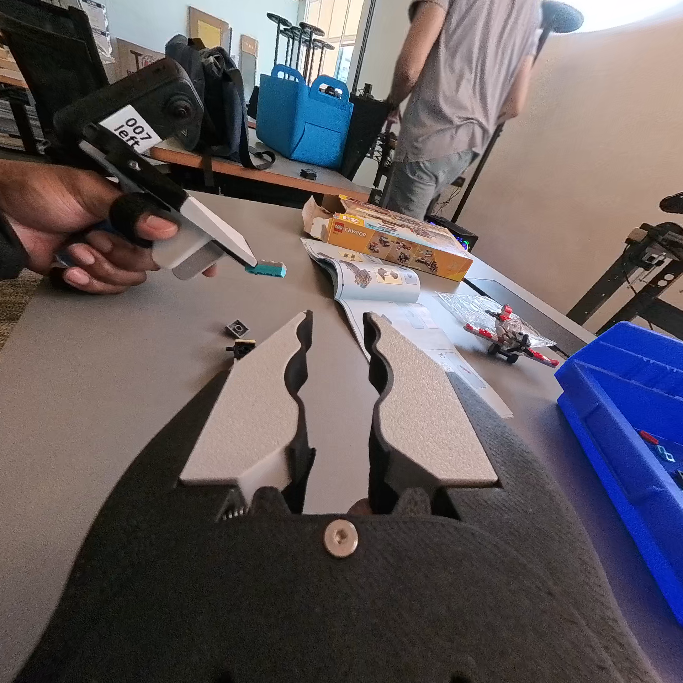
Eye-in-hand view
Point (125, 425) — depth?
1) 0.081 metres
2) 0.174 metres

2) 0.174 metres

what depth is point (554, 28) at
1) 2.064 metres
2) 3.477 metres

1) 2.064 metres

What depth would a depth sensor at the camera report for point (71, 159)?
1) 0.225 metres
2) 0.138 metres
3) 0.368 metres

1) 0.225 metres

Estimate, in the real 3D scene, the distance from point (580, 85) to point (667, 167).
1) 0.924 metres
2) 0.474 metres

1) 0.924 metres

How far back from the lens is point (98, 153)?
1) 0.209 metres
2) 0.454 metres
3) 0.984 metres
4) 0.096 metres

1) 0.209 metres

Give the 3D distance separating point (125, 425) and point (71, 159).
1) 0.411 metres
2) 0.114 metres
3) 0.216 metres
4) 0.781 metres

3) 0.216 metres

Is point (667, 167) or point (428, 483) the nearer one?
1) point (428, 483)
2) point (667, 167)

1) point (428, 483)

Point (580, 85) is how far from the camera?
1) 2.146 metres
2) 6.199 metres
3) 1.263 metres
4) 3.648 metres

1) 2.146 metres

